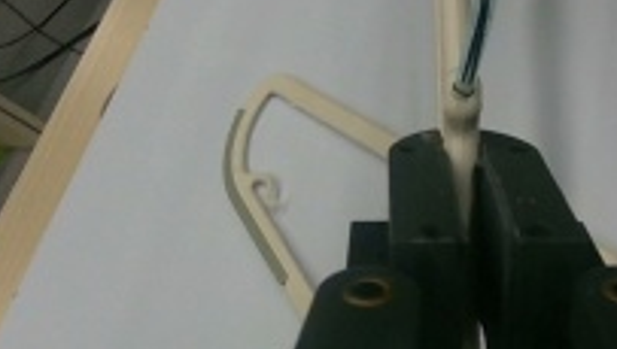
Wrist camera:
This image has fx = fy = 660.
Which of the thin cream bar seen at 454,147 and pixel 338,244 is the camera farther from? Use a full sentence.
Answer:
Between the thin cream bar seen at 454,147 and pixel 338,244, the object deeper in the scene is pixel 338,244.
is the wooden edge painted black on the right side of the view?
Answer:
No, it's bare light wood, on the left.
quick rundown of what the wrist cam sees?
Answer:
Dark gripper jaws are around the neck of a cream clothes hanger, over a plain white surface. A light wooden edge runs along the left, with some dark cables beyond it.
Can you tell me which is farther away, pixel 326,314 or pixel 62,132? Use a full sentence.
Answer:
In this photo, of pixel 326,314 and pixel 62,132, the more distant one is pixel 62,132.
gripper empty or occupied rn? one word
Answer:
Occupied
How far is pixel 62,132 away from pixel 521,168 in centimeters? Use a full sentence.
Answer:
The direct distance between pixel 62,132 and pixel 521,168 works out to 48.3 centimetres.
